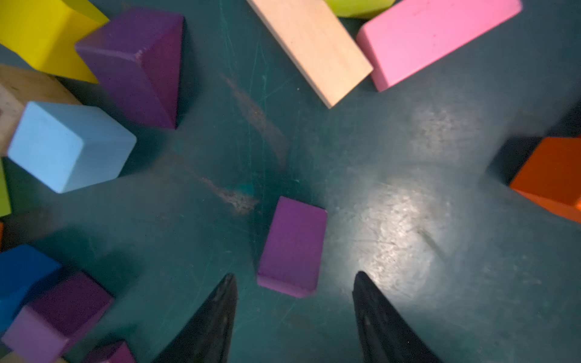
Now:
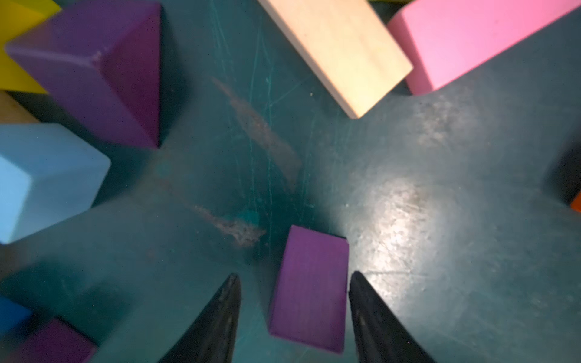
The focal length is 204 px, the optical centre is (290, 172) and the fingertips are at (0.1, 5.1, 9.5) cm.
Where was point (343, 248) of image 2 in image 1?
[322, 217]
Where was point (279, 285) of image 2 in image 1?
[267, 246]
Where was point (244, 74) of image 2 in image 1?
[246, 72]
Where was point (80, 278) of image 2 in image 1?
[104, 238]
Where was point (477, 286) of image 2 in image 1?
[436, 255]
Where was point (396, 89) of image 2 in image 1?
[364, 86]
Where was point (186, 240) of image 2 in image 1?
[194, 207]
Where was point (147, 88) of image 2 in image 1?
[170, 80]
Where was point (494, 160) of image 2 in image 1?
[445, 146]
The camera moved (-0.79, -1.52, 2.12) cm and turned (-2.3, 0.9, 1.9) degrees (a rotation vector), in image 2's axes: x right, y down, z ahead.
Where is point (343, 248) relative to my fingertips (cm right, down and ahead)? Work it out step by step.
Match in image 1: (322, 217)
Lens distortion: small
With the camera's turn undone = (322, 217) rotated by (2.3, -0.9, -1.9) degrees = (320, 207)
Parallax in y = 207 - 248 = -41 px
Pixels from centre = 207 - 172 = 35 px
Depth = (focal length · move down - pixels from centre · move ahead) / parallax = (204 · (-1.52) - 35 · 2.12) / (-41) = (-310.08 - 74.2) / (-41) = -384.28 / (-41) = 9.4 cm
Right of the camera ≈ 2.5 cm
Down from the camera ≈ 3.3 cm
Offset = (right, down, depth) - fingertips = (2.5, 3.3, 9.4) - (0.1, 5.1, 9.5) = (2.4, -1.8, -0.1) cm
Between the fingers? maybe
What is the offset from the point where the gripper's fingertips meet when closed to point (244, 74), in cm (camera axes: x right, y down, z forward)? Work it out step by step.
Match in image 1: (246, 72)
Lens distortion: small, but non-square pixels can throw off triangulation
Estimated depth ≈ 8.8 cm
Right of the camera ≈ -1.9 cm
Down from the camera ≈ -3.9 cm
Offset = (right, down, depth) - fingertips = (-1.9, -3.9, 8.8) - (0.1, 5.1, 9.5) = (-2.0, -9.0, -0.7) cm
Between the fingers? no
